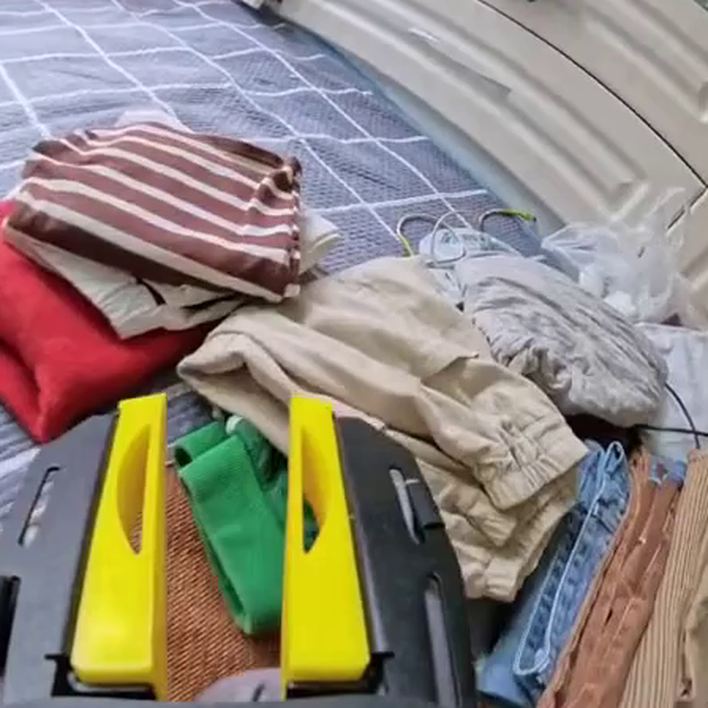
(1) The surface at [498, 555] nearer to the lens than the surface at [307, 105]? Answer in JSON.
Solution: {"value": true}
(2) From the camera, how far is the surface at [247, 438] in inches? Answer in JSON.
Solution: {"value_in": 10.9}
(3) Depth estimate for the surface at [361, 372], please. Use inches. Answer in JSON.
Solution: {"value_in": 12.3}
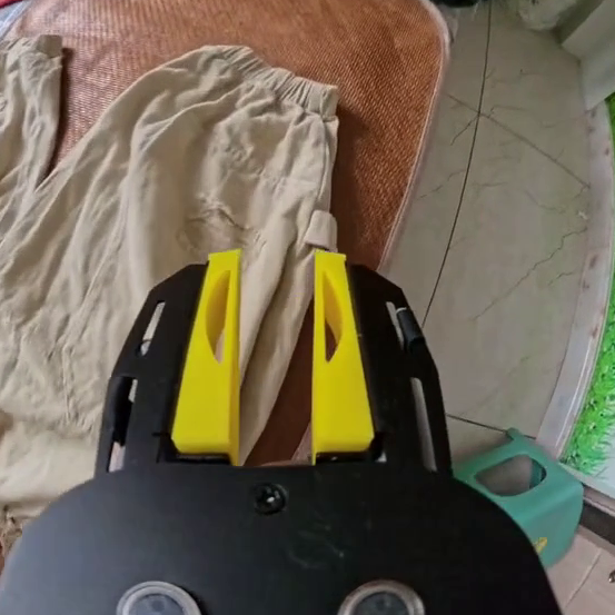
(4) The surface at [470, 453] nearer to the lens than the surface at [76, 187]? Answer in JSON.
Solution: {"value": false}
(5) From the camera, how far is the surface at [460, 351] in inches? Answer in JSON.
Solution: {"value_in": 31.8}
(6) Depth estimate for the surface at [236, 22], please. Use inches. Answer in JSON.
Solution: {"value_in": 9.8}
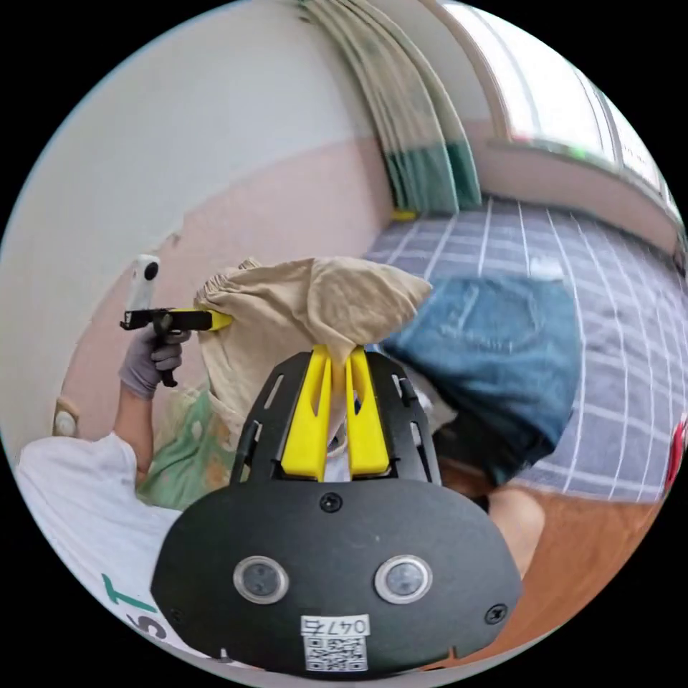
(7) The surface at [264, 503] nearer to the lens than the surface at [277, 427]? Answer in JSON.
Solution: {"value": true}
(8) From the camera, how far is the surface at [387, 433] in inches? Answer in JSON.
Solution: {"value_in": 2.7}
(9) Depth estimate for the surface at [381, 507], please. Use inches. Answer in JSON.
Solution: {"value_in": 1.7}
